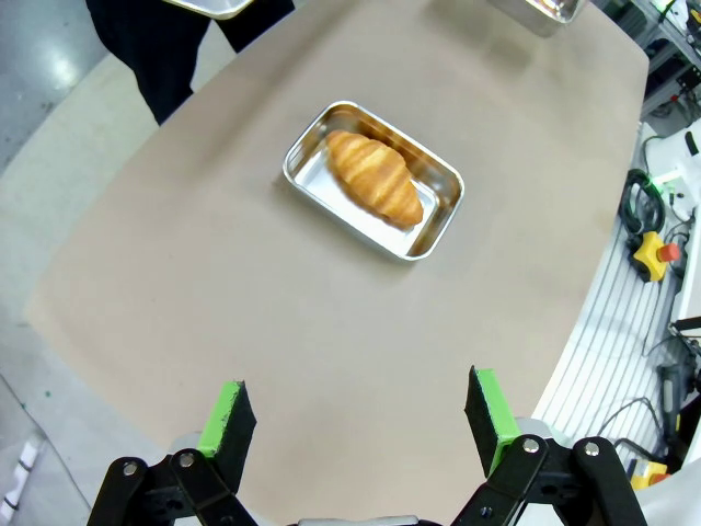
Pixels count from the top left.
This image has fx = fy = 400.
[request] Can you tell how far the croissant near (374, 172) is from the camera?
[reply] 0.435 m.
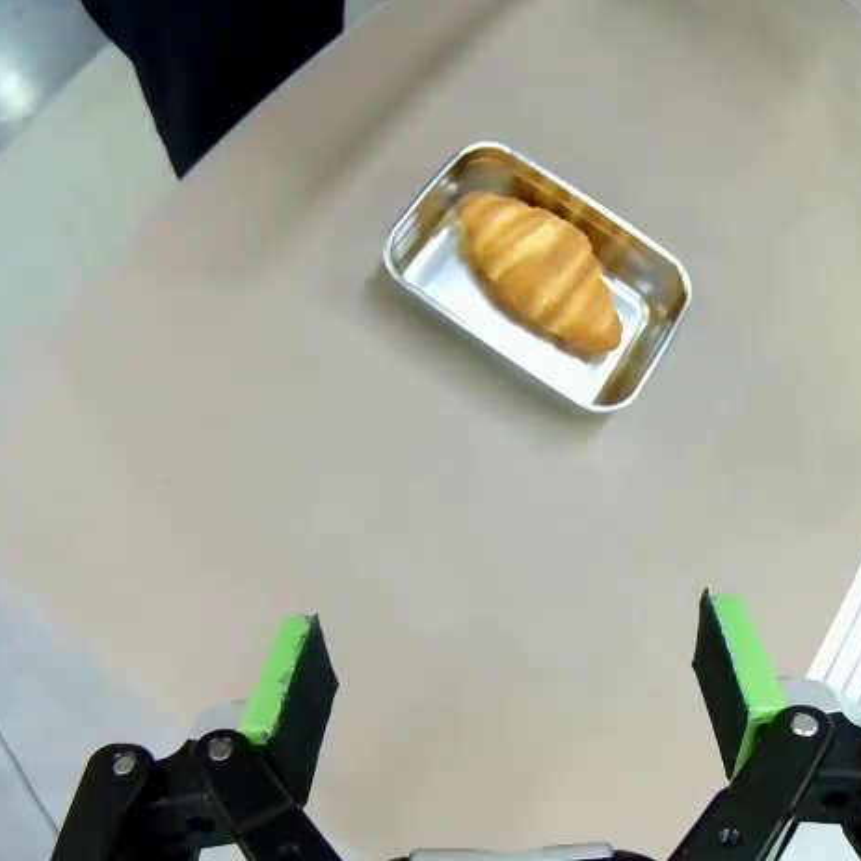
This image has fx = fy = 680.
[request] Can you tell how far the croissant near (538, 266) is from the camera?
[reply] 0.436 m.
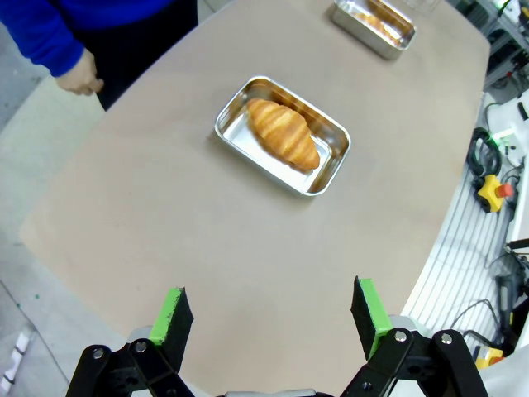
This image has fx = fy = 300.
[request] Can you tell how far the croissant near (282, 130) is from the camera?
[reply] 0.437 m.
